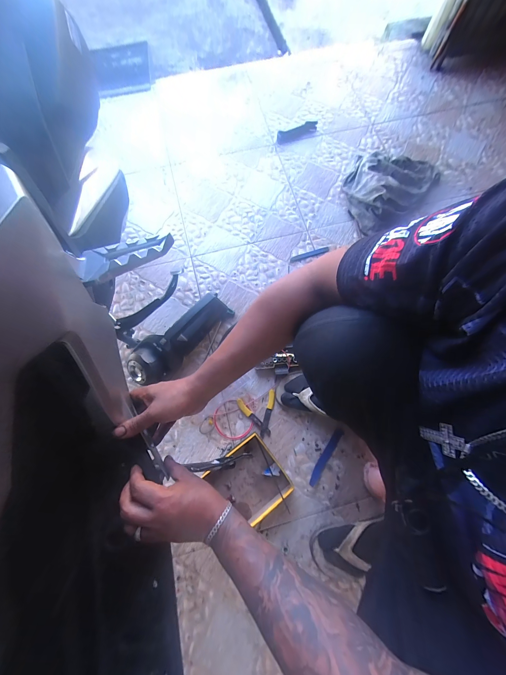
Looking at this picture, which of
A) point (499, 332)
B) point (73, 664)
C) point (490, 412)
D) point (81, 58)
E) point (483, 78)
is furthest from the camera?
point (483, 78)

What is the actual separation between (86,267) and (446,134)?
1361 millimetres

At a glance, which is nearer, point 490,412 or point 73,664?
point 490,412

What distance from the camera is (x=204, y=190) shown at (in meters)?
0.88

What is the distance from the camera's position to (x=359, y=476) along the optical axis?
0.65 meters

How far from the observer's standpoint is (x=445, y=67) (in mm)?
1067

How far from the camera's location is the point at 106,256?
307mm

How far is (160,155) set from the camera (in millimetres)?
926

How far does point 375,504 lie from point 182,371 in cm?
60.8

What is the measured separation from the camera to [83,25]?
1.62 m

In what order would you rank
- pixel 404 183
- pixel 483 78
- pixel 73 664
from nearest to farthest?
pixel 73 664 → pixel 404 183 → pixel 483 78

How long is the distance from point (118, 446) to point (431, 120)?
1.54 m

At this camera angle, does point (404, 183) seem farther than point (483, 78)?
No

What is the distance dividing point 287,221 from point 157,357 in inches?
24.15

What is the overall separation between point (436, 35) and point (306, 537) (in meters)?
1.90

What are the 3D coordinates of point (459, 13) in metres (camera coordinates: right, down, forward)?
(0.761, -1.191, 0.914)

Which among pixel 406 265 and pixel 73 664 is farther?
pixel 73 664

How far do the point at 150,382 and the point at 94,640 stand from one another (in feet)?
1.38

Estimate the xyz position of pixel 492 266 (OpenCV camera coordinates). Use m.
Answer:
(0.165, -0.049, 0.171)

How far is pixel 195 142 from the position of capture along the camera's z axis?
3.103ft

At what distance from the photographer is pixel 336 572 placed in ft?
1.87

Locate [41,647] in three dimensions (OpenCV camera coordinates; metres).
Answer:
(-0.233, 0.341, 0.274)

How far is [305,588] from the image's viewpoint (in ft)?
0.91
